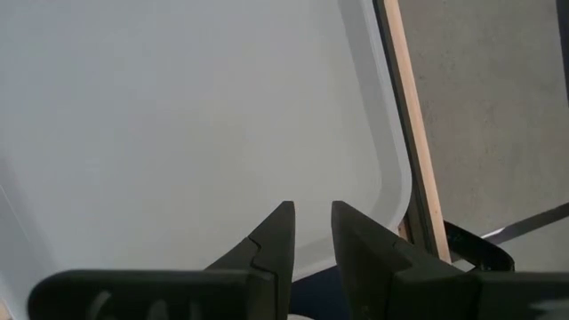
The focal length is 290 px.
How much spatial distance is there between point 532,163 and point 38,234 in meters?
1.73

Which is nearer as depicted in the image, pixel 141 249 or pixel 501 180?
pixel 141 249

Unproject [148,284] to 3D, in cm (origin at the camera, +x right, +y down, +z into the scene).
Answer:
(-1.7, 1.5, 3.5)

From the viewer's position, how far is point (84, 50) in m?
0.23

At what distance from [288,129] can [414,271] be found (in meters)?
0.21

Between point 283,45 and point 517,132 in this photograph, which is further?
point 517,132

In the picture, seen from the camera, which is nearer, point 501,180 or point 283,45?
point 283,45

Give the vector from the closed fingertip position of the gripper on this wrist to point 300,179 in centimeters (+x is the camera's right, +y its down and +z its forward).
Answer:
(0.2, -0.2, 16.3)

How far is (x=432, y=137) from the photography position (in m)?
1.22

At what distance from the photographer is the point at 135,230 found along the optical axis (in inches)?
9.89

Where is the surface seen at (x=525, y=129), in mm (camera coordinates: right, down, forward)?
(1087, -146, 1296)

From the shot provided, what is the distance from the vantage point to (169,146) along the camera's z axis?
24.8cm

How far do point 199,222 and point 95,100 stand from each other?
13.3 centimetres

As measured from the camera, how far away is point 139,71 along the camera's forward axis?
0.775 ft

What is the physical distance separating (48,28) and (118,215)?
0.16 meters

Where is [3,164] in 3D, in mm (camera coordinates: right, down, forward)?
(-224, 3, 226)

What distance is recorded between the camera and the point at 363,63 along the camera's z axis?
0.850 ft

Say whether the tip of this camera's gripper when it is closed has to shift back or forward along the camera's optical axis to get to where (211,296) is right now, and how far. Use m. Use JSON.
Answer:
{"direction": "back", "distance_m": 0.074}

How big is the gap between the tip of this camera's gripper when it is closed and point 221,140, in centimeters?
16.5

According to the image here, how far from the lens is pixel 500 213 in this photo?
4.366 ft

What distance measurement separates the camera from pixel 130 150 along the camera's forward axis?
243mm

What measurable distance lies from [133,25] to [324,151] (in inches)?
7.62

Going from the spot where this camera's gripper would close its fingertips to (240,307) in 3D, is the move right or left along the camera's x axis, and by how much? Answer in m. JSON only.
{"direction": "left", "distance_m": 0.016}

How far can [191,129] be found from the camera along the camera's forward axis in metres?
0.25

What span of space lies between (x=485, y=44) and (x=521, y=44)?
177 mm
